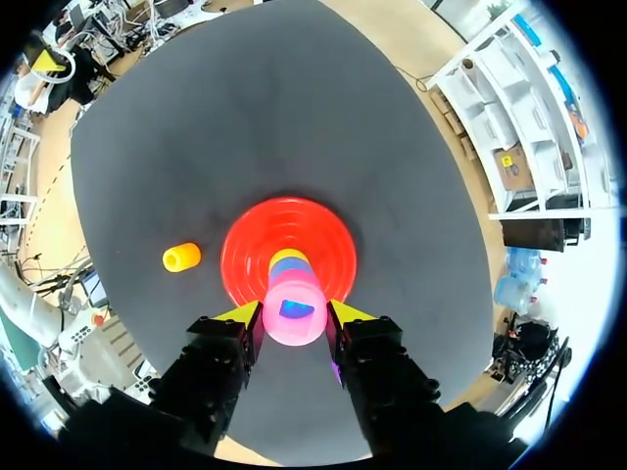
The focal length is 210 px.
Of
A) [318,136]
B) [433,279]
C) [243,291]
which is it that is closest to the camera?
[243,291]

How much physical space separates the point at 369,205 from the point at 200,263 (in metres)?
0.242

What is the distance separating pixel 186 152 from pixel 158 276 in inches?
7.31

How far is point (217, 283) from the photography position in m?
0.255

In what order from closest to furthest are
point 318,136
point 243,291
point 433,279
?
point 243,291 < point 318,136 < point 433,279

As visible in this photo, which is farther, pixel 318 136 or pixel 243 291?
pixel 318 136

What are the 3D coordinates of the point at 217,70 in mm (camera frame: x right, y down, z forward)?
(-139, -262, 244)

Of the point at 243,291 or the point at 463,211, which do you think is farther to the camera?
the point at 463,211

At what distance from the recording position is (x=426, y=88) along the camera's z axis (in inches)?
39.42

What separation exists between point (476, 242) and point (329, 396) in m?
0.389

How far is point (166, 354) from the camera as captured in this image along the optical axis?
0.247 metres

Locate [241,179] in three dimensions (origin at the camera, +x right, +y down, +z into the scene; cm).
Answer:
(-7.8, -6.4, 25.5)

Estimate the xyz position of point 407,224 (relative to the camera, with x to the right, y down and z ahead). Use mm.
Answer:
(153, -6, 275)

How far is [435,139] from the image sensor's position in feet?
0.909

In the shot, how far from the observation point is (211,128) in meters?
0.249

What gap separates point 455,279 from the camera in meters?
0.287

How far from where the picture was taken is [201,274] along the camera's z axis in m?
0.253

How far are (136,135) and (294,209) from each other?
298mm

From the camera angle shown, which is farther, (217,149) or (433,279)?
(433,279)

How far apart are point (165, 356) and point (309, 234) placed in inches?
12.76

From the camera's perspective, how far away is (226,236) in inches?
9.34

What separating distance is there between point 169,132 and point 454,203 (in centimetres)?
47.2

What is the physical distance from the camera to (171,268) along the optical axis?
19.9 centimetres
